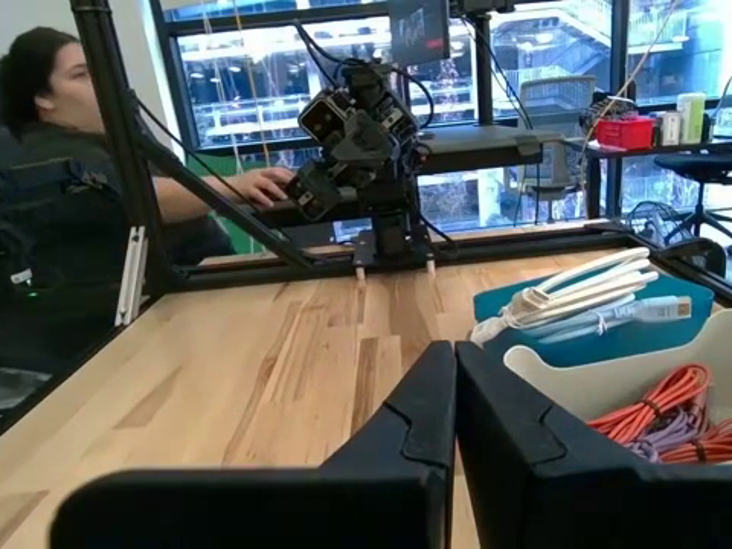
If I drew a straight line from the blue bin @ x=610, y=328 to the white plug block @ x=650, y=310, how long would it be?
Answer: 3 cm.
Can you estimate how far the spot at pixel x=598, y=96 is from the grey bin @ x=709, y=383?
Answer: 258 cm.
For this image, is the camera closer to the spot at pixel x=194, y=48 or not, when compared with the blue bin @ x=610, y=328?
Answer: Nope.
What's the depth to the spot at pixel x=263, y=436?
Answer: 41 cm.
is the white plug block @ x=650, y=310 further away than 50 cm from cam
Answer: Nope.
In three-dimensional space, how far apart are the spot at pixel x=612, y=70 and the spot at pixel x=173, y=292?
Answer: 352 cm.
